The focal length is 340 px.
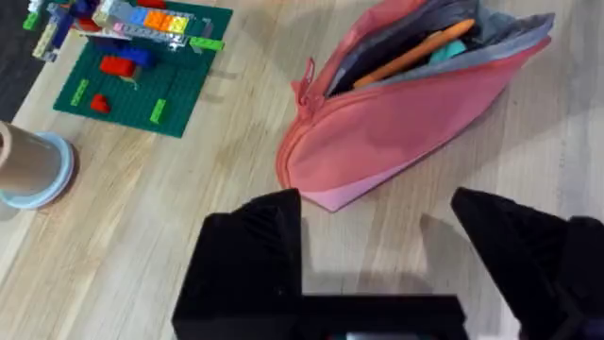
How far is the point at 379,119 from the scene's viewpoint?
238 mm

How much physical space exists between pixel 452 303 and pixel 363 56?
221 millimetres

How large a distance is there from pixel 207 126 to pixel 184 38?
8.3 centimetres

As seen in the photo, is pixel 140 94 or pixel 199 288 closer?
pixel 199 288

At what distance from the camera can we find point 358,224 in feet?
0.962

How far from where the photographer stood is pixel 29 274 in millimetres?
321

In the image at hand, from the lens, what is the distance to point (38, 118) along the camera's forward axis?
37.8 centimetres

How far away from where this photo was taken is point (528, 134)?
297 millimetres

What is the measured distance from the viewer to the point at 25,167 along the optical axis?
304mm

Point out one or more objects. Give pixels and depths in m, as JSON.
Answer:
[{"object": "baseplate", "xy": [142, 79], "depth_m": 0.369}, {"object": "tape roll", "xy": [28, 170], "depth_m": 0.308}, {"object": "bag", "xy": [396, 124], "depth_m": 0.244}, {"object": "orange pen", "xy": [415, 53], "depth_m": 0.285}]

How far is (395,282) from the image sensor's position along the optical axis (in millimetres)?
274

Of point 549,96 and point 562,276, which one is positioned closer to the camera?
point 562,276

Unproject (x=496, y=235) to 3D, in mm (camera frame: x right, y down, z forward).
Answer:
(94, 29, 163)

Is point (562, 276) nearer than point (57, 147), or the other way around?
point (562, 276)

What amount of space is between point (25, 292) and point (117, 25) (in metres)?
0.262

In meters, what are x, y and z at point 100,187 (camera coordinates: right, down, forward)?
(-0.197, 0.014, 0.340)

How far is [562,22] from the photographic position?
0.327m

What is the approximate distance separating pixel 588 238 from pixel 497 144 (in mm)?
184
